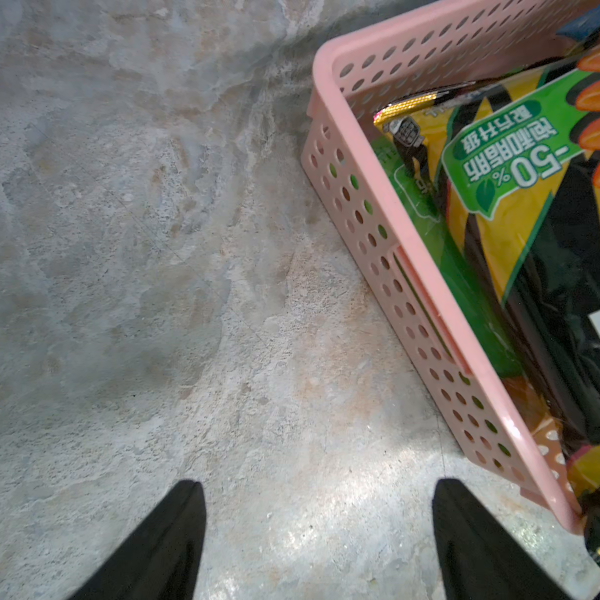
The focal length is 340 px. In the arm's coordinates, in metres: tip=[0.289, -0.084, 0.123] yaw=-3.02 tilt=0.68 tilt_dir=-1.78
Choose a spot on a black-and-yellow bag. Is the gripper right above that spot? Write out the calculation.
Black-and-yellow bag: at (598, 259)
Where the gripper would land: (269, 425)
Offset right in the image ≈ 0.127 m
Offset up in the image ≈ 0.076 m
Image right, in the arm's axes = (cos(yaw), sin(yaw)) = (cos(-3.02), sin(-3.02)) = (-0.993, -0.121)
Image up, in the arm's axes = (-sin(yaw), cos(yaw)) = (0.121, -0.993)
Move = offset right × image right + offset up × image up = 0.127 × (-0.993, -0.121) + 0.076 × (0.121, -0.993) = (-0.117, -0.091) m
Goal = tip + move = (0.289, -0.084) + (-0.117, -0.091) = (0.172, -0.175) m
Length of the move = √((-0.117)² + (-0.091)²) = 0.148 m
Lined up (within 0.02 m)? 0.148 ≥ 0.02, so no
